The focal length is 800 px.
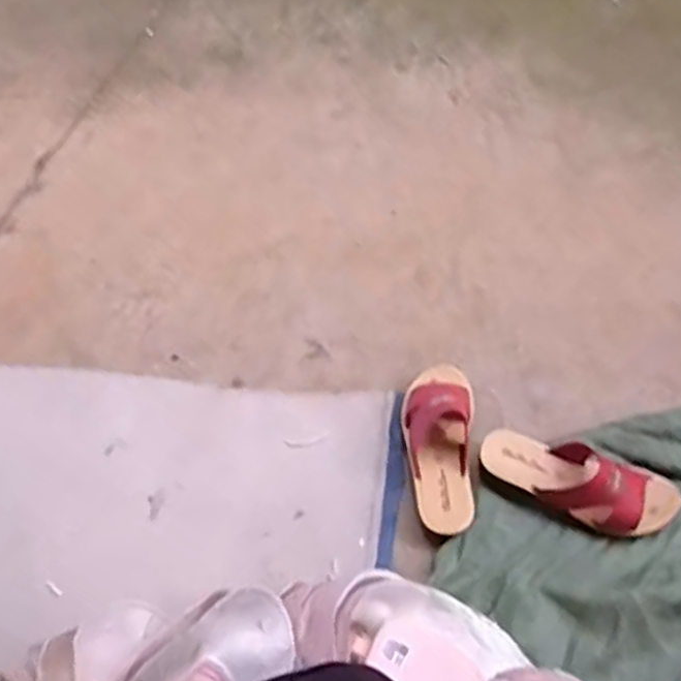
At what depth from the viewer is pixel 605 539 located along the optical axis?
90.8cm

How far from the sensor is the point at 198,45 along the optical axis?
1.466 meters

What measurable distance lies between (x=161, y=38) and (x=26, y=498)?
0.895 meters

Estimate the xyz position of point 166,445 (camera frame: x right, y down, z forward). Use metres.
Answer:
(-0.218, 0.136, 0.997)

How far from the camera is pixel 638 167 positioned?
126.7cm

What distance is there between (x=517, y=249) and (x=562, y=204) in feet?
0.462

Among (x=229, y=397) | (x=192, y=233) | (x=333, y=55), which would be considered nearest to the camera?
(x=229, y=397)

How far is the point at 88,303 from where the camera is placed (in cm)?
113.4

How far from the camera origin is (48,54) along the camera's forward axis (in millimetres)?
1445

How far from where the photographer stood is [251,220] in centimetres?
120.6

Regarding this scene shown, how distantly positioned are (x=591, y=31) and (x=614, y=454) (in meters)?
0.828

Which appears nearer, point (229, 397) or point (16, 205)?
point (229, 397)

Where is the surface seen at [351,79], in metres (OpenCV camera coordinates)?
(0.020, -0.435, 1.401)

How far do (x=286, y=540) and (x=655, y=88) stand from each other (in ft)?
3.185

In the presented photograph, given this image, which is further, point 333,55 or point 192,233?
point 333,55

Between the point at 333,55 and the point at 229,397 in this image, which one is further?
the point at 333,55

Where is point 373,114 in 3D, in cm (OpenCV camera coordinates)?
(5.4, -36.2, 134.3)

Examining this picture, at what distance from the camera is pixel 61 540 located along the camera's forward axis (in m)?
0.926

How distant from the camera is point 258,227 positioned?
119.8 cm

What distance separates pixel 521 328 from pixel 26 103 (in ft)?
2.977

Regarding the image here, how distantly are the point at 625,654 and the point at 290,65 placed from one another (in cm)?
107.9

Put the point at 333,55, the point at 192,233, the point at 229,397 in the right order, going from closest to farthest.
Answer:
1. the point at 229,397
2. the point at 192,233
3. the point at 333,55

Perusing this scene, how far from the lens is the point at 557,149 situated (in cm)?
129.9
